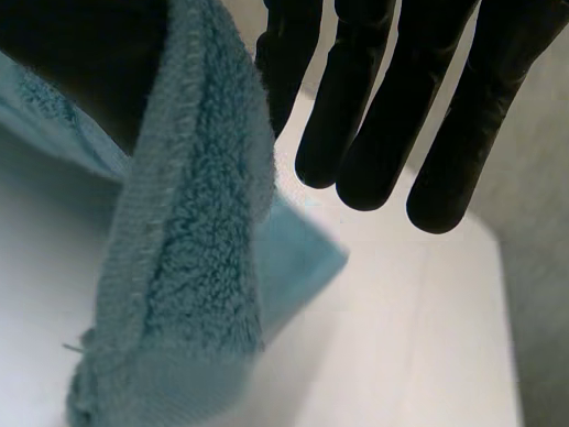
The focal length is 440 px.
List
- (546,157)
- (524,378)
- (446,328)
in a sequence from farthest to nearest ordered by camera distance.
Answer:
(524,378)
(546,157)
(446,328)

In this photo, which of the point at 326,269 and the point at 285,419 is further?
the point at 326,269

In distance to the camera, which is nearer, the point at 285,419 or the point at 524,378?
the point at 285,419

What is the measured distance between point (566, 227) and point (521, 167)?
127 mm

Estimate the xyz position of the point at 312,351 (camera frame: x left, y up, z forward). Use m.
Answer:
(-0.021, -0.103, 0.320)

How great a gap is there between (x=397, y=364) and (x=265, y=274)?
0.136 meters

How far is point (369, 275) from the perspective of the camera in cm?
43.1

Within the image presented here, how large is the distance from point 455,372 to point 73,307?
0.327m

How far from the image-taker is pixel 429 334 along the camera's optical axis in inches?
16.30

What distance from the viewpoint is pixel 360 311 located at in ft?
1.255

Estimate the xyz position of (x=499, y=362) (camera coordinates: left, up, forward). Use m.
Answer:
(-0.228, -0.159, 0.448)

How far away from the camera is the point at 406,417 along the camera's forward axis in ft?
1.055

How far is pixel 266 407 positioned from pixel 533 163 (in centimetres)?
60.6

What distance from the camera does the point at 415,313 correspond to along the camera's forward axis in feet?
1.401

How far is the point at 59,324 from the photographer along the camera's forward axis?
9.83 inches

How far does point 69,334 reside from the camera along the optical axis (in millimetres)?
248

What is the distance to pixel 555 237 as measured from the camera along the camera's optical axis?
2.304 ft

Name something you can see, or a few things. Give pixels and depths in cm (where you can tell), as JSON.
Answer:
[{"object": "towel", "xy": [189, 256]}, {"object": "table", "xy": [394, 398], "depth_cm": 32.9}]
